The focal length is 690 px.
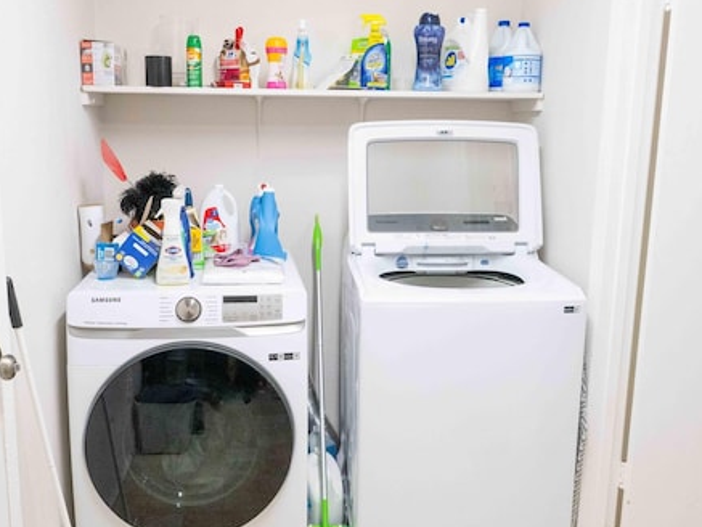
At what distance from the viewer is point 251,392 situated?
1.93 metres

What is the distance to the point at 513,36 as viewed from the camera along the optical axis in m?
2.42

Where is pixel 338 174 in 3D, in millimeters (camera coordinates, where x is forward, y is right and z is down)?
(2598, -50, -336)

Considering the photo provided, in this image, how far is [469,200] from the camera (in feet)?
7.93

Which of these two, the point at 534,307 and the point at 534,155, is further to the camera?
the point at 534,155

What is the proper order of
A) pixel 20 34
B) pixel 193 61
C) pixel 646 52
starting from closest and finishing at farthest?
pixel 20 34 → pixel 646 52 → pixel 193 61

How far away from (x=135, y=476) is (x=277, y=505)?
413 mm

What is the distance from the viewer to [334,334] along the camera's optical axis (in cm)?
272

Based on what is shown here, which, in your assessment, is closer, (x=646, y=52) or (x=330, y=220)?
(x=646, y=52)

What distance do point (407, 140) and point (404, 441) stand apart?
99cm

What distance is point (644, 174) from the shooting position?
77.1 inches

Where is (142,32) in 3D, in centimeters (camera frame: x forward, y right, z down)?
(240, -74, -81)

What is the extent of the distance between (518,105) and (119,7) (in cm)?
148

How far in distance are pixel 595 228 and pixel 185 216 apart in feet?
3.93

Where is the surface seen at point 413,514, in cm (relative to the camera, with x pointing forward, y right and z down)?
(206, 18, 74)

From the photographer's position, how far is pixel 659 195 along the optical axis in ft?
6.44

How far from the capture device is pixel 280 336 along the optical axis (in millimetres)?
1903

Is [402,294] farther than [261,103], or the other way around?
[261,103]

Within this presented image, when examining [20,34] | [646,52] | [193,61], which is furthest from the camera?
[193,61]

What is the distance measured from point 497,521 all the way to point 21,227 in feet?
5.10

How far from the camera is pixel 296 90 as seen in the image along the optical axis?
2.29 m

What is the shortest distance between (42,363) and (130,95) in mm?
1099

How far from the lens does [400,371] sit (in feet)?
6.40
